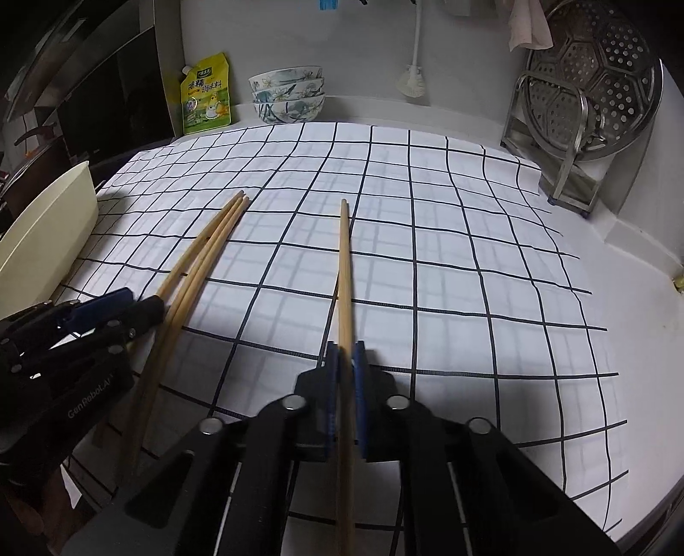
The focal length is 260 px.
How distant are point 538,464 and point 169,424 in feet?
0.622

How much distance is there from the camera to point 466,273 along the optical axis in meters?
0.163

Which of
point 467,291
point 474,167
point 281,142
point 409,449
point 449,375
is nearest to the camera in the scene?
point 409,449

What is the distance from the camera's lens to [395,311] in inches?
5.75

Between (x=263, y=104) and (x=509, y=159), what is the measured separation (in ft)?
1.126

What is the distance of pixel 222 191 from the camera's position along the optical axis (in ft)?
0.762

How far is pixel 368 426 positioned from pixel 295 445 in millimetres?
23

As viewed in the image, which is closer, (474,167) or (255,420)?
(255,420)

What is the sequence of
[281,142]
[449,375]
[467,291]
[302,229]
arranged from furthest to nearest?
[281,142] > [302,229] > [467,291] > [449,375]

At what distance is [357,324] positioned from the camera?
14.1cm

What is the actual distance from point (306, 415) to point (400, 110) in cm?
49.1

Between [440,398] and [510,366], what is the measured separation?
0.157ft

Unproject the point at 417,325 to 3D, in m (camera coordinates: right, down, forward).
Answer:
(0.040, 0.018, 0.140)

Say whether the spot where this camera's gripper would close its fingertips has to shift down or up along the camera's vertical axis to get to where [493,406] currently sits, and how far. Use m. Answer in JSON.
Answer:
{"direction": "down", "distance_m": 0.021}

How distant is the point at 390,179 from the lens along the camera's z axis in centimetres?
24.2

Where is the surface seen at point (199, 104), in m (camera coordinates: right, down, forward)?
(-0.304, -0.392, 0.384)

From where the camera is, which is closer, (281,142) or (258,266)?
(258,266)

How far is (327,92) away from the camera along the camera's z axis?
383 mm

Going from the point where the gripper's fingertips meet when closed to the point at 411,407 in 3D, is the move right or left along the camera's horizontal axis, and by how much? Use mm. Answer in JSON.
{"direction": "right", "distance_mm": 20}

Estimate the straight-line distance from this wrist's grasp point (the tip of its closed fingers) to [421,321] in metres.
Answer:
0.048

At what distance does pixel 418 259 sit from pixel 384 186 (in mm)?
100

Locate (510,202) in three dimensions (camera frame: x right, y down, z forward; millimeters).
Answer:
(178, -95, 227)

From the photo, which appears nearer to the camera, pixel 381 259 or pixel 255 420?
pixel 255 420

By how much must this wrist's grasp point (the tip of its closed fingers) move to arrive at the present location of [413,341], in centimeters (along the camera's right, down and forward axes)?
(3.6, -1.0, 0.4)

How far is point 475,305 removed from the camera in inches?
5.79

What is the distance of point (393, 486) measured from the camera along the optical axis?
0.287 ft

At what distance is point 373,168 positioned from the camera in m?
0.257
